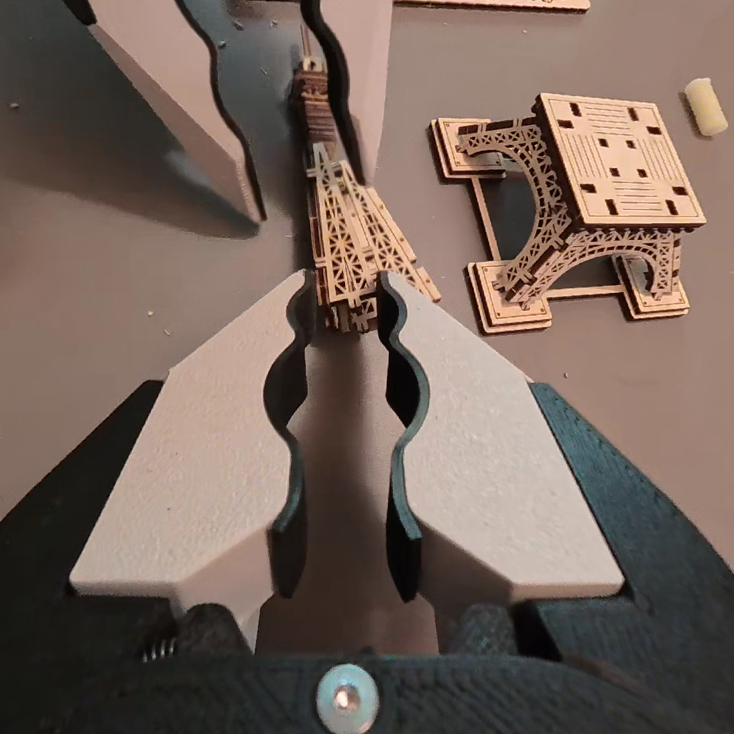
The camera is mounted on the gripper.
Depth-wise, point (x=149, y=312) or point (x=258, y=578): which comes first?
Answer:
point (x=258, y=578)
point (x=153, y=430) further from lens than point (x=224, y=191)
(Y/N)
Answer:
N
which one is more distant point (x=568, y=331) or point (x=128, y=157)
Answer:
point (x=568, y=331)
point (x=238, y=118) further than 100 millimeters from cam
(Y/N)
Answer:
Y
